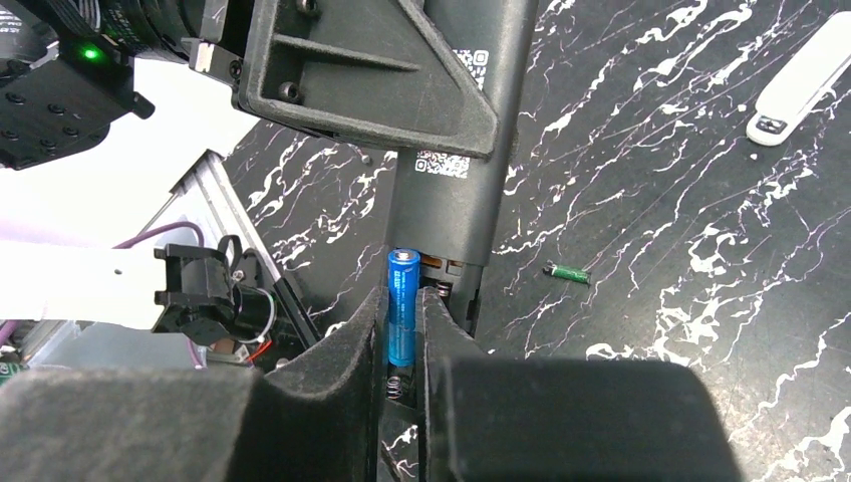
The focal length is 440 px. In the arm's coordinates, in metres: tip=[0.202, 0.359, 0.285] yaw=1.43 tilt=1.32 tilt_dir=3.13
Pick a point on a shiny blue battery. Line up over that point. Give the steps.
Shiny blue battery: pixel (402, 258)
Spot straight below the gripper: (403, 296)
Gap right in the picture ≈ 0.006 m
Gap up in the picture ≈ 0.008 m
Picture right, in the arm's axes = (cos(yaw), sin(yaw)) = (cos(1.43), sin(1.43)) = (0.140, 0.990)
Picture up, in the arm's axes = (-sin(yaw), cos(yaw)) = (-0.990, 0.140)
Move = gap right × picture right + gap up × picture up = 0.006 × (0.140, 0.990) + 0.008 × (-0.990, 0.140) = (-0.007, 0.007) m
New position = tip + move = (0.202, 0.359) + (-0.007, 0.007) = (0.195, 0.366) m
Length of the move = √((-0.007)² + 0.007²) = 0.010 m
Lined up to begin with (within 0.02 m)? 0.010 < 0.02, so yes
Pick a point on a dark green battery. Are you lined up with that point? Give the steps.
Dark green battery: pixel (568, 273)
Spot straight below the gripper: (403, 296)
Gap right in the picture ≈ 0.027 m
Gap up in the picture ≈ 0.089 m
Picture right, in the arm's axes = (cos(yaw), sin(yaw)) = (cos(1.43), sin(1.43)) = (0.140, 0.990)
Picture up, in the arm's axes = (-sin(yaw), cos(yaw)) = (-0.990, 0.140)
Move = gap right × picture right + gap up × picture up = 0.027 × (0.140, 0.990) + 0.089 × (-0.990, 0.140) = (-0.084, 0.039) m
New position = tip + move = (0.202, 0.359) + (-0.084, 0.039) = (0.118, 0.398) m
Length of the move = √((-0.084)² + 0.039²) = 0.093 m
Lined up (within 0.02 m)? 0.093 ≥ 0.02, so no
